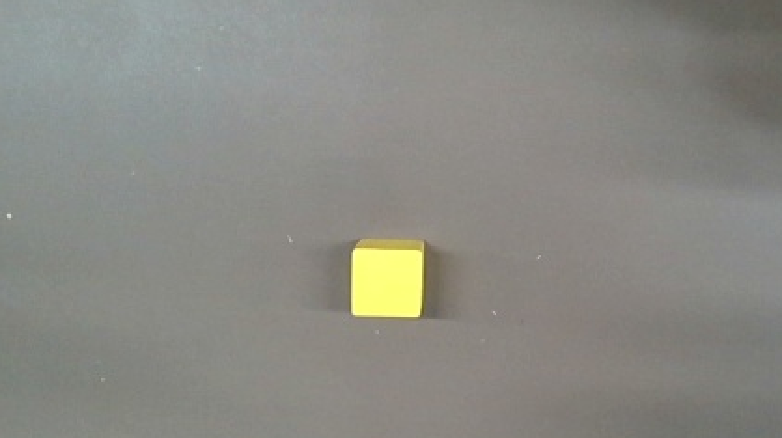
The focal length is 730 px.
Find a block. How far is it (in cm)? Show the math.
Pixel: (385, 267)
Edges: (388, 239), (388, 315)
Apparent size = 315 − 239 = 76 px
Physical size ≈ 5.4 cm
Distance = focal length × physical size ÷ apparent size = 730 × 5.4 ÷ 76 = 51.9 cm
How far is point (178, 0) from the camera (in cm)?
53.1
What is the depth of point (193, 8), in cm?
53.1
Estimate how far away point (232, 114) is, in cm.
54.4
